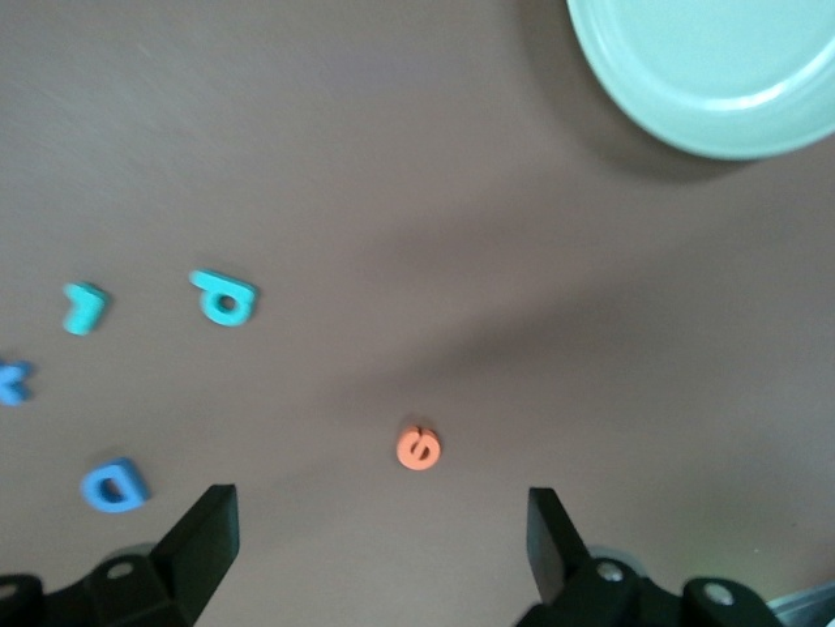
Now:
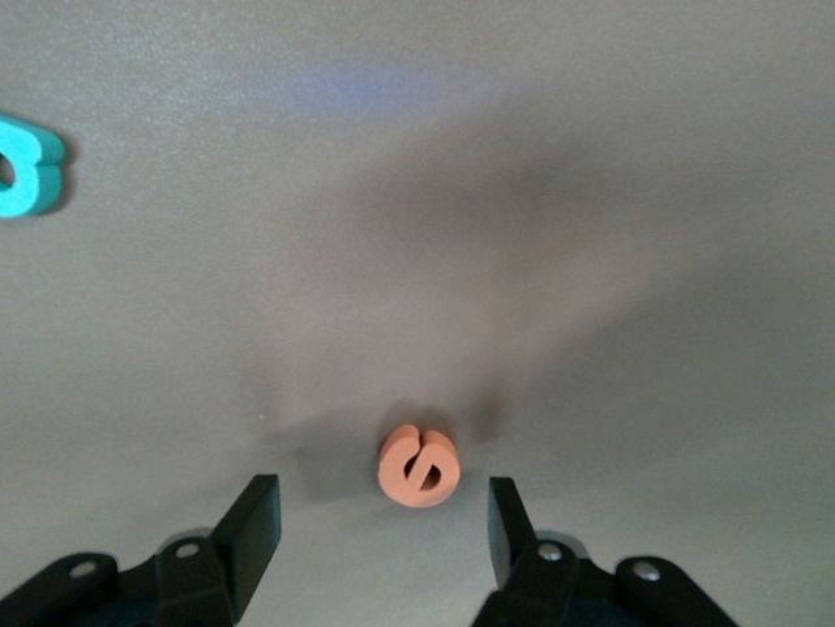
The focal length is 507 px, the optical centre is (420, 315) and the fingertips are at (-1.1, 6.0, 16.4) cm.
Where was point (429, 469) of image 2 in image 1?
[424, 448]
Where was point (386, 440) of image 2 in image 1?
[401, 434]
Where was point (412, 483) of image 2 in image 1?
[415, 456]
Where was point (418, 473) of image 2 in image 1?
[418, 451]
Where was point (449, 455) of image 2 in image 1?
[434, 441]
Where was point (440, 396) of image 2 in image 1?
[431, 408]
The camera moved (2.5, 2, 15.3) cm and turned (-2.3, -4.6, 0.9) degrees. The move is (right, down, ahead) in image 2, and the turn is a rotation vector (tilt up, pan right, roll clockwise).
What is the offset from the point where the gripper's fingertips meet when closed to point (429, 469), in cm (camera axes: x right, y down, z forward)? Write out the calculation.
In image 1: (424, 448)
Lens distortion: small
Without the rotation = (424, 448) rotated by (2.3, 4.6, -0.9) degrees = (467, 427)
Shift in y = 427 - 469 = -42 px
Pixels from centre = 427 - 315 = 112 px
Depth = (focal length * move down - pixels from centre * move ahead) / shift = (507 * 2 - 112 * 15.3) / (-42) = (1014 - 1713.6) / (-42) = -699.6 / (-42) = 16.7 cm
Right of the camera = (x - centre x) * depth / focal length = (429 - 420) * 16.7 / 507 = 0.3 cm
Down from the camera = (y - centre y) * depth / focal length = (469 - 315) * 16.7 / 507 = 5.1 cm
From the fingertips = (right, down, depth) - fingertips = (0.3, 5.1, 16.7) - (-1.1, 6.0, 16.4) = (1.4, -0.9, 0.3) cm
Between the fingers? yes
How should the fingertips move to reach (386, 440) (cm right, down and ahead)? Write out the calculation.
In image 1: (401, 434)
Lens distortion: small
Without the rotation = (401, 434) rotated by (2.3, 4.6, -0.9) degrees = (443, 413)
Shift in x = 443 - 386 = 57 px
Pixels from centre = 443 - 420 = 23 px
Depth = (focal length * move right - pixels from centre * move ahead) / shift = (507 * 2.5 - 23 * 15.3) / 57 = (1267.5 - 351.9) / 57 = 915.6 / 57 = 16.1 cm
Right of the camera = (x - centre x) * depth / focal length = (386 - 420) * 16.1 / 507 = -1.1 cm
Down from the camera = (y - centre y) * depth / focal length = (440 - 315) * 16.1 / 507 = 4.0 cm
From the fingertips = (right, down, depth) - fingertips = (-1.1, 4.0, 16.1) - (-1.1, 6.0, 16.4) = (0.0, -2.0, -0.3) cm
Between the fingers? no
